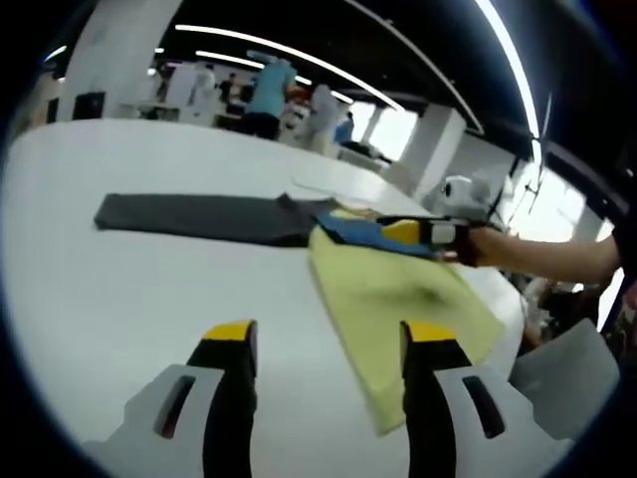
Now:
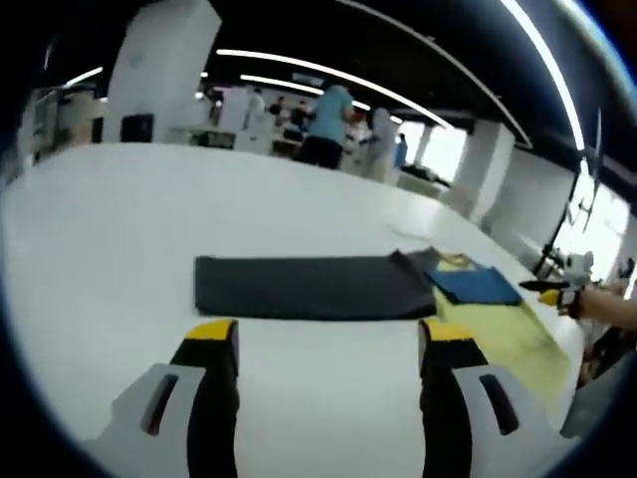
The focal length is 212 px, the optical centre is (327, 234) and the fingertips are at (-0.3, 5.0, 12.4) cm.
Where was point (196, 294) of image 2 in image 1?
[98, 216]
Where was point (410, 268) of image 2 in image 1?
[294, 209]
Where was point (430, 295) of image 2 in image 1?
[305, 230]
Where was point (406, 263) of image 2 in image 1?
[291, 205]
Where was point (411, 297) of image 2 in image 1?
[284, 228]
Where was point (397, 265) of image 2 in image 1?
[282, 206]
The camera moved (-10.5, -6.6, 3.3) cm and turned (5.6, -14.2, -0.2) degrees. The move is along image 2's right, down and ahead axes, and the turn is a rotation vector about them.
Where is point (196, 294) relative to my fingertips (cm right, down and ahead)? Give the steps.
Same point in image 1: (98, 216)
Lens distortion: too large to triangulate
Estimated depth ≈ 18.0 cm
Right of the camera ≈ -13.4 cm
Down from the camera ≈ 6.2 cm
From the fingertips = (right, down, depth) - fingertips = (-13.4, 6.2, 18.0) - (-0.3, 5.0, 12.4) = (-13.1, 1.2, 5.6) cm
Between the fingers? no
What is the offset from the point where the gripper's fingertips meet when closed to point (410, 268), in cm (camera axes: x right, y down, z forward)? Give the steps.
Same point in image 1: (294, 209)
Lens distortion: too large to triangulate
Estimated depth ≈ 34.4 cm
Right of the camera ≈ 14.5 cm
Down from the camera ≈ 5.9 cm
From the fingertips = (right, down, depth) - fingertips = (14.5, 5.9, 34.4) - (-0.3, 5.0, 12.4) = (14.8, 0.9, 22.0) cm
Between the fingers? no
